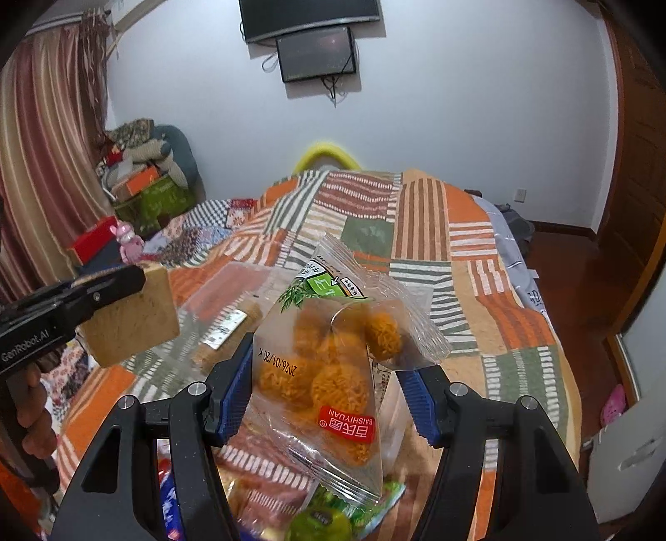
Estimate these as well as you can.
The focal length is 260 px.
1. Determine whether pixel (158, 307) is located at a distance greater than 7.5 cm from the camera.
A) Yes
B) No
A) Yes
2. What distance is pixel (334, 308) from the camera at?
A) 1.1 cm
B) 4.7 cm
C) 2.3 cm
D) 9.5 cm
D) 9.5 cm
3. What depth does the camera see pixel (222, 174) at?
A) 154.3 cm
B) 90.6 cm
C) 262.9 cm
A) 154.3 cm
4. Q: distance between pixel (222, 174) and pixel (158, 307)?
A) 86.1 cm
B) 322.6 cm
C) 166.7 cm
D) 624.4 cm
C) 166.7 cm
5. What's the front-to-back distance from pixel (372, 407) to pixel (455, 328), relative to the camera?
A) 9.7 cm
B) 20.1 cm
B) 20.1 cm
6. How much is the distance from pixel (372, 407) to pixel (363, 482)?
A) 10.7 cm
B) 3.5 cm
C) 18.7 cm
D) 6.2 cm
B) 3.5 cm
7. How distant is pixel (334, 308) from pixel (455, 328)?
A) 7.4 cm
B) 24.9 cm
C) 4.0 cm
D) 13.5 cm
B) 24.9 cm
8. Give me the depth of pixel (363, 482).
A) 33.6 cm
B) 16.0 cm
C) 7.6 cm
C) 7.6 cm
